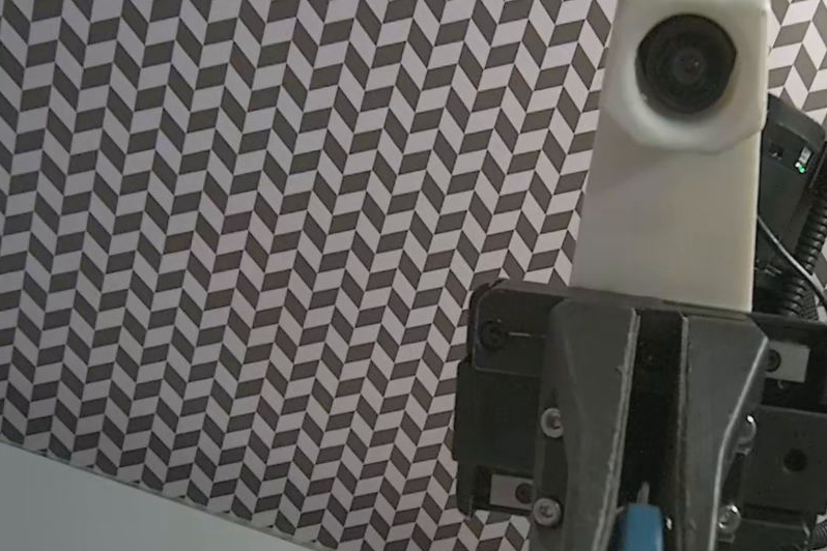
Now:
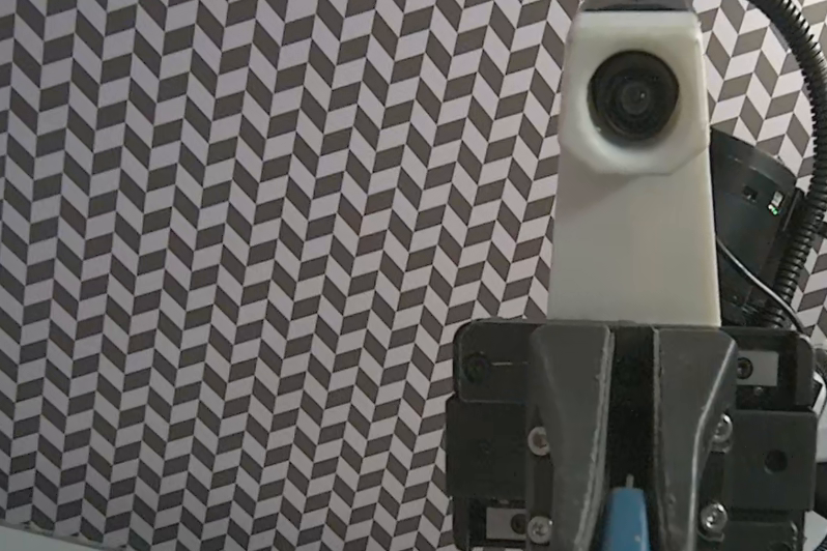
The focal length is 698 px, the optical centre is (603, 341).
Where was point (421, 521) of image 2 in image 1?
[430, 482]
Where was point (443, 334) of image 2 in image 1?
[465, 298]
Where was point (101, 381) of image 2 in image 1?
[126, 317]
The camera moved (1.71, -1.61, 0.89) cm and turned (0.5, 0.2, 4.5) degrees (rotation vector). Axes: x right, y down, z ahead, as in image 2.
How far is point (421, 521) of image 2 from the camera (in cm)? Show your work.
In image 1: (430, 482)
Lens distortion: small, but non-square pixels can throw off triangulation
Depth ≈ 77.4 cm
